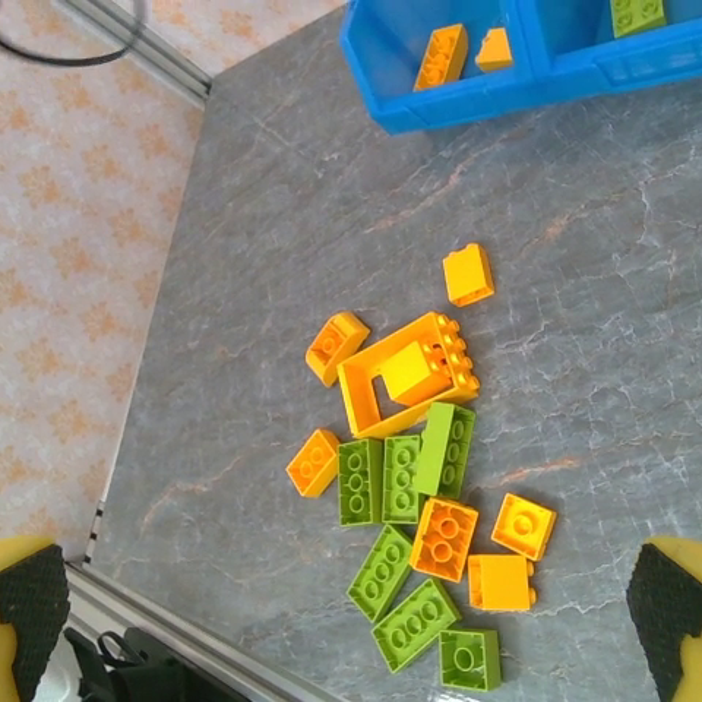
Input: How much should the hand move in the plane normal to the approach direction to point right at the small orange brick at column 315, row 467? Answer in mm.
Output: left 26 mm, down 226 mm
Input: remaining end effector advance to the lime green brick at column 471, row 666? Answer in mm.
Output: 157 mm
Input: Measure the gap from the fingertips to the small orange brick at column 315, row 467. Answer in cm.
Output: 38.9 cm
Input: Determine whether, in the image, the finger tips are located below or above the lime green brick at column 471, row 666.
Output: above
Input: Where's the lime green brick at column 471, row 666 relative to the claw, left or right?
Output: right
